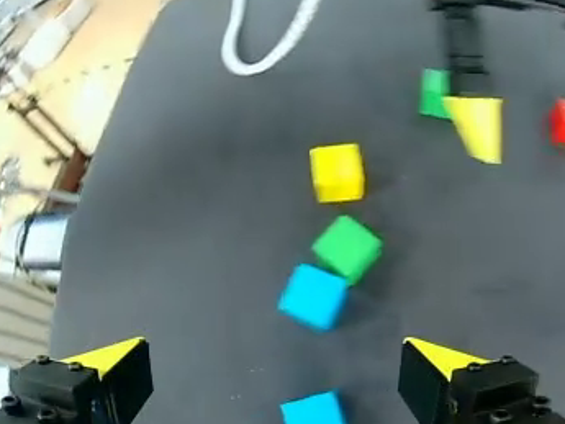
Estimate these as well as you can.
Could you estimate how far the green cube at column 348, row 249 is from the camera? 209mm.
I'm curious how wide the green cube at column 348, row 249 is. Approximately 35mm.
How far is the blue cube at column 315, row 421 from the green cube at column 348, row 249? That's roughly 104mm.
